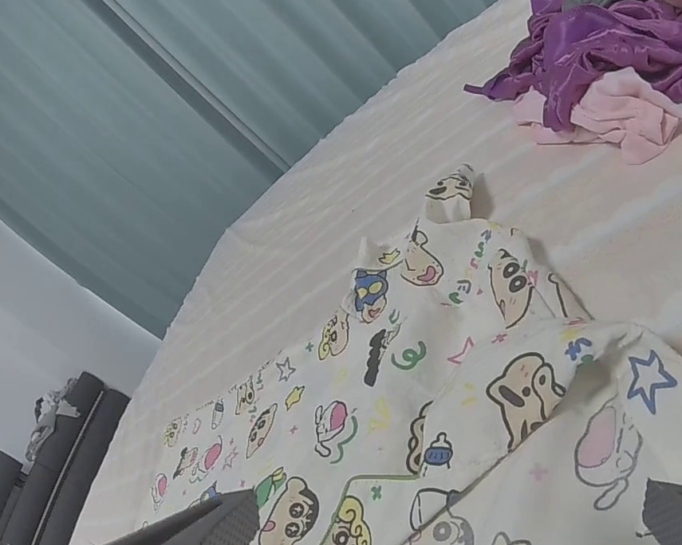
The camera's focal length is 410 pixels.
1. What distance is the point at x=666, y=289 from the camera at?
around 155 mm
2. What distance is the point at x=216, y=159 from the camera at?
around 1786 mm
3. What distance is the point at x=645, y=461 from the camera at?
around 117 mm
